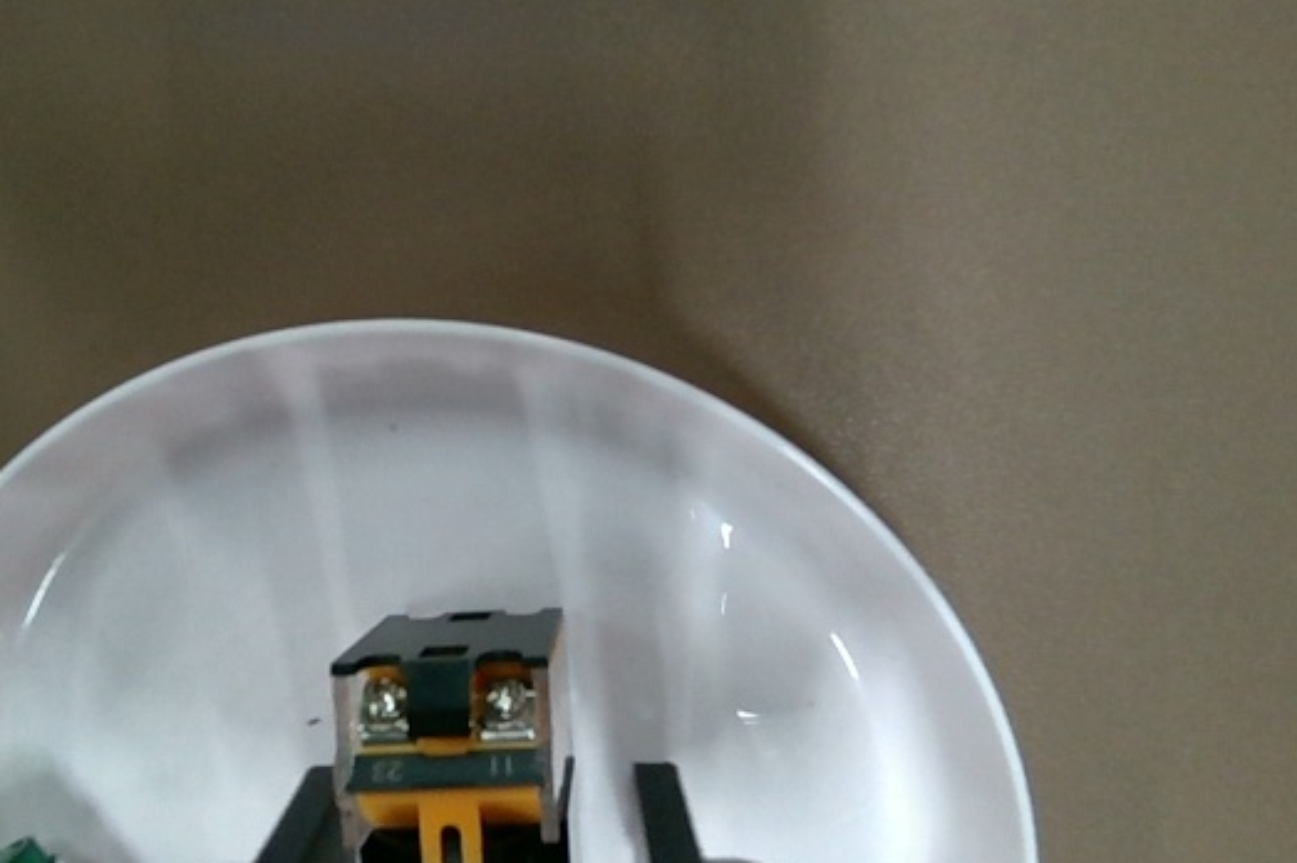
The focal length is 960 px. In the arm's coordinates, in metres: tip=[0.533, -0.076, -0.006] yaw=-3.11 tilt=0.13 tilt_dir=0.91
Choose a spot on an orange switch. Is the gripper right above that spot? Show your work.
Orange switch: at (455, 772)
Going straight down, the gripper lands at: (490, 811)
Error right in the image ~ 0.002 m
Error up in the image ~ 0.029 m
Image right, in the arm's axes = (cos(yaw), sin(yaw)) = (cos(-3.11), sin(-3.11)) = (-1.000, -0.032)
Image up, in the arm's axes = (-sin(yaw), cos(yaw)) = (0.032, -1.000)
Move = error right * image right + error up * image up = 0.002 * (-1.000, -0.032) + 0.029 * (0.032, -1.000) = (-0.001, -0.029) m
New position = tip + move = (0.533, -0.076) + (-0.001, -0.029) = (0.532, -0.105) m
Length of the move = sqrt((-0.001)**2 + (-0.029)**2) = 0.029 m
Lined up (within 0.02 m)? 0.029 >= 0.02, so no
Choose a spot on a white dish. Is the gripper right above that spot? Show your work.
White dish: at (797, 606)
Going straight down, the gripper lands at: (490, 811)
Error right in the image ~ 0.049 m
Error up in the image ~ 0.039 m
Image right, in the arm's axes = (cos(yaw), sin(yaw)) = (cos(-3.11), sin(-3.11)) = (-1.000, -0.032)
Image up, in the arm's axes = (-sin(yaw), cos(yaw)) = (0.032, -1.000)
Move = error right * image right + error up * image up = 0.049 * (-1.000, -0.032) + 0.039 * (0.032, -1.000) = (-0.048, -0.041) m
New position = tip + move = (0.533, -0.076) + (-0.048, -0.041) = (0.485, -0.117) m
Length of the move = sqrt((-0.048)**2 + (-0.041)**2) = 0.063 m
Lined up (within 0.02 m)? 0.063 >= 0.02, so no
